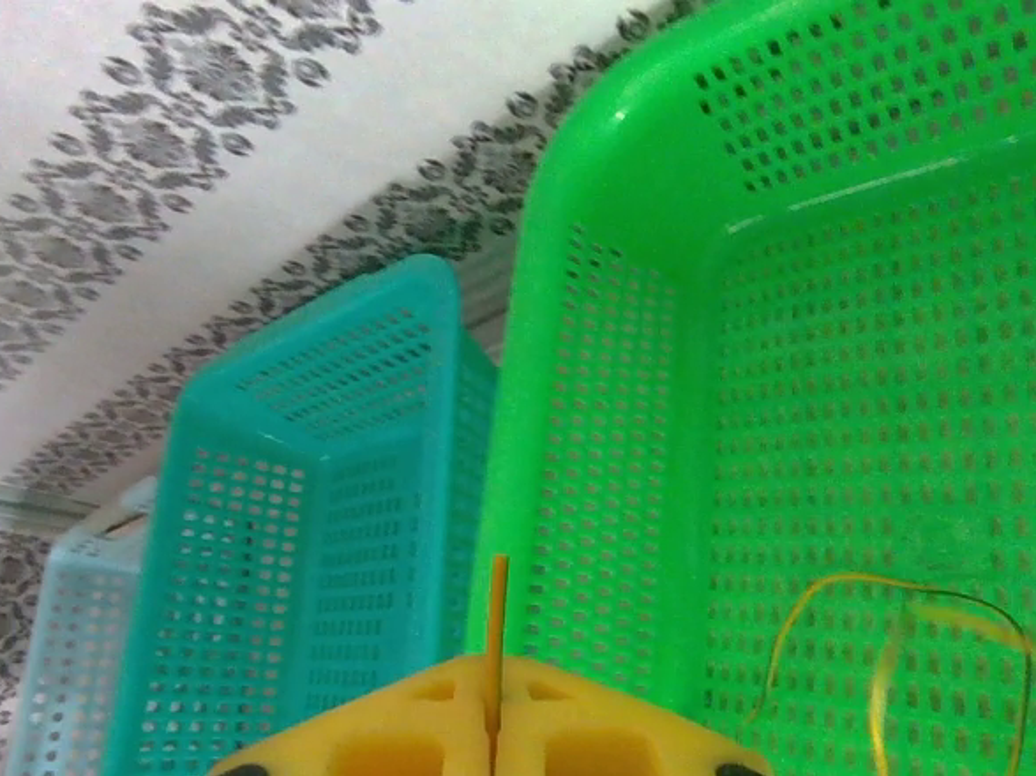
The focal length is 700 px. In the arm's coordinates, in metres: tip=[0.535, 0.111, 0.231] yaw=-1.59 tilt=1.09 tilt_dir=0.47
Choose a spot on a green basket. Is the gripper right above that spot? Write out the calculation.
Green basket: at (773, 380)
Where the gripper would land: (894, 728)
Error right in the image ≈ -0.014 m
Error up in the image ≈ 0.139 m
Image right, in the arm's axes = (cos(yaw), sin(yaw)) = (cos(-1.59), sin(-1.59)) = (-0.019, -1.000)
Image up, in the arm's axes = (-sin(yaw), cos(yaw)) = (1.000, -0.019)
Move = error right · image right + error up · image up = -0.014 · (-0.019, -1.000) + 0.139 · (1.000, -0.019) = (0.139, 0.011) m
Goal = tip + move = (0.535, 0.111) + (0.139, 0.011) = (0.674, 0.122) m
Length of the move = √(0.139² + 0.011²) = 0.139 m
Lined up (within 0.02 m)? 0.139 ≥ 0.02, so no
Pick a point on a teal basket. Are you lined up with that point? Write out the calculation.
Teal basket: at (307, 581)
Where the gripper would land: (894, 728)
Error right in the image ≈ -0.341 m
Error up in the image ≈ 0.104 m
Image right, in the arm's axes = (cos(yaw), sin(yaw)) = (cos(-1.59), sin(-1.59)) = (-0.019, -1.000)
Image up, in the arm's axes = (-sin(yaw), cos(yaw)) = (1.000, -0.019)
Move = error right · image right + error up · image up = -0.341 · (-0.019, -1.000) + 0.104 · (1.000, -0.019) = (0.110, 0.339) m
Goal = tip + move = (0.535, 0.111) + (0.110, 0.339) = (0.645, 0.450) m
Length of the move = √(0.110² + 0.339²) = 0.356 m
Lined up (within 0.02 m)? 0.356 ≥ 0.02, so no
